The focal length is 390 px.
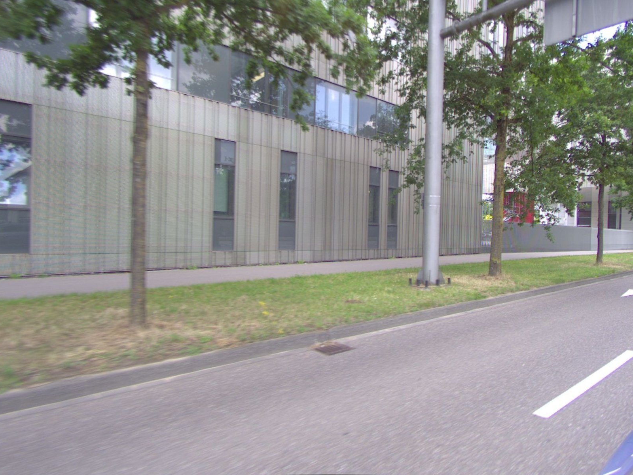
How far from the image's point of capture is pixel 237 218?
1384cm

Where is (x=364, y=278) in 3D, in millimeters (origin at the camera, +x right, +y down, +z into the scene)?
(1401, 1143, 11226)

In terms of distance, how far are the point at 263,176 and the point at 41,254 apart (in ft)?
23.0

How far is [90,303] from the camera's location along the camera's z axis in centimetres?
742

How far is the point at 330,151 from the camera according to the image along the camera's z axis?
16314 mm

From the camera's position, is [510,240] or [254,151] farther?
[510,240]

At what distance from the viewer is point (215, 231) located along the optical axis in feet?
43.9

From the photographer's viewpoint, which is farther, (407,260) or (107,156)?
(407,260)

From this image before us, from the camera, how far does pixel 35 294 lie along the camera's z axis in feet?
26.8

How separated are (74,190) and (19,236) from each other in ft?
5.50

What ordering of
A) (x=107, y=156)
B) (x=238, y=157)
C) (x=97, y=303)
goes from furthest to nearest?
(x=238, y=157), (x=107, y=156), (x=97, y=303)

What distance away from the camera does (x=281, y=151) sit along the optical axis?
14.9 meters

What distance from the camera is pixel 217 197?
13823 mm

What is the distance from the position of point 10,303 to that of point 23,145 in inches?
202

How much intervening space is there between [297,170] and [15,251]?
8990 mm

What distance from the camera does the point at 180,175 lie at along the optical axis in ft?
41.3

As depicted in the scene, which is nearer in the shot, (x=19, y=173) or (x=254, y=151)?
(x=19, y=173)

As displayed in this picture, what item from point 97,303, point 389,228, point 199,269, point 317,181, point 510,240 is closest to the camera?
point 97,303

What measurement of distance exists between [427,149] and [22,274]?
35.0ft

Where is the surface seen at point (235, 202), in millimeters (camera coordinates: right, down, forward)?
(-2807, -1189, 13774)

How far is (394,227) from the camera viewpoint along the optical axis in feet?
62.2

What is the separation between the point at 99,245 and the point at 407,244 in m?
13.5

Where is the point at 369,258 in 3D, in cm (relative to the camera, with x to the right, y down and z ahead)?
(242, 91, 1783)
